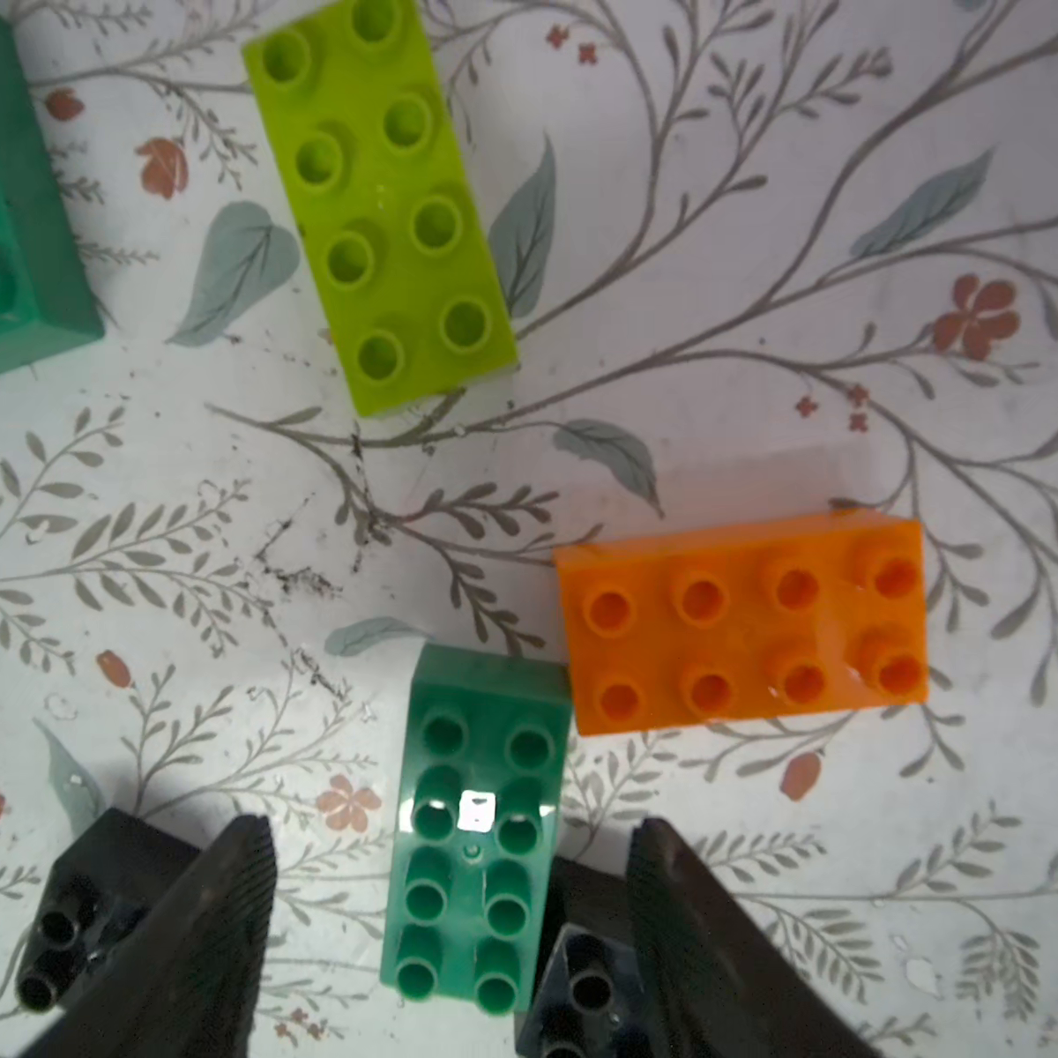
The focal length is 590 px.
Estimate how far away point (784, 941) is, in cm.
13.9
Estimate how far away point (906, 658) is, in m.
0.106
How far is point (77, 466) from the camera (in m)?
0.136
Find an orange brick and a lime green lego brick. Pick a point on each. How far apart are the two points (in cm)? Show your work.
Orange brick: at (742, 622), depth ≈ 10.8 cm
Lime green lego brick: at (343, 75), depth ≈ 10.2 cm
Difference across the image ≈ 11.4 cm
Depth difference = 10.8 - 10.2 = 0.6 cm
Distance = √(difference across the image² + depth difference²) = √(11.4² + 0.6²) = 11.4 cm
